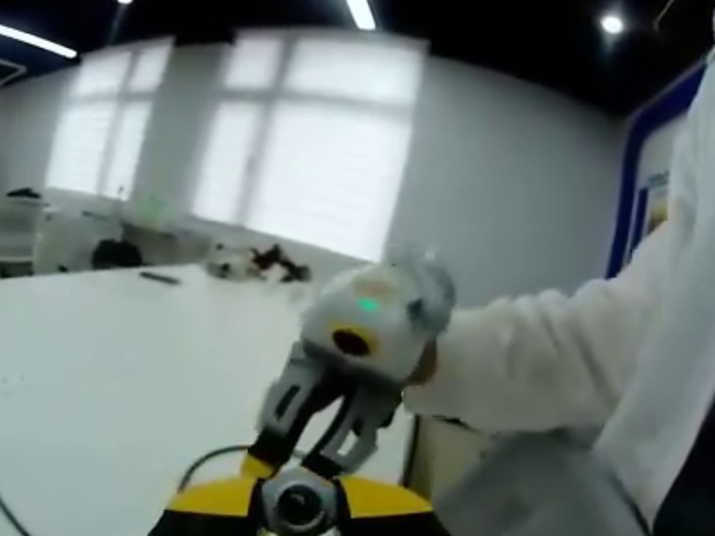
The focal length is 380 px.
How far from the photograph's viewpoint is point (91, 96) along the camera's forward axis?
2.990 m

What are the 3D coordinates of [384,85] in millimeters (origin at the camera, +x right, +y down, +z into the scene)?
(245, -1354, 2561)

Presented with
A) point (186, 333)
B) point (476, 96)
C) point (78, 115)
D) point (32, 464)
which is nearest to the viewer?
point (32, 464)

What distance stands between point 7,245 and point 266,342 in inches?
101.91

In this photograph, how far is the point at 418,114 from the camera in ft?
8.295

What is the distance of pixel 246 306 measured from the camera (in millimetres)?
1308

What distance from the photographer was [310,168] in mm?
2674

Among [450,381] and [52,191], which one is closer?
[450,381]

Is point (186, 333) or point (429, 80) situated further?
point (429, 80)

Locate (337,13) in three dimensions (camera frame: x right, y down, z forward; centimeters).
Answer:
(-7.0, -210.5, 257.4)

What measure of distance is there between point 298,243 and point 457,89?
1.661 metres

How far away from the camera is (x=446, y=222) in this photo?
2.535 metres

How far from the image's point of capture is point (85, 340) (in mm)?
632

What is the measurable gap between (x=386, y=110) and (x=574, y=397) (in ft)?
8.548

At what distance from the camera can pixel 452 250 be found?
2.536 m

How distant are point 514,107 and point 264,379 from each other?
2.578 m

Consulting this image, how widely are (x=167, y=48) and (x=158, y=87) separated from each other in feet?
1.450

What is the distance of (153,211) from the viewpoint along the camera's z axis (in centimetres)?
269.8

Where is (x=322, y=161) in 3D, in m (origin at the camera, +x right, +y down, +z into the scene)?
(-0.233, -0.776, 2.655)

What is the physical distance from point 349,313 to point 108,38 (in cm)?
466.7

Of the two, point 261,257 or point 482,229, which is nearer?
point 261,257

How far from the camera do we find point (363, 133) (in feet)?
8.539

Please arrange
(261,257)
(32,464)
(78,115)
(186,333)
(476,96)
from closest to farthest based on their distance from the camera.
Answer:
(32,464) → (186,333) → (261,257) → (476,96) → (78,115)
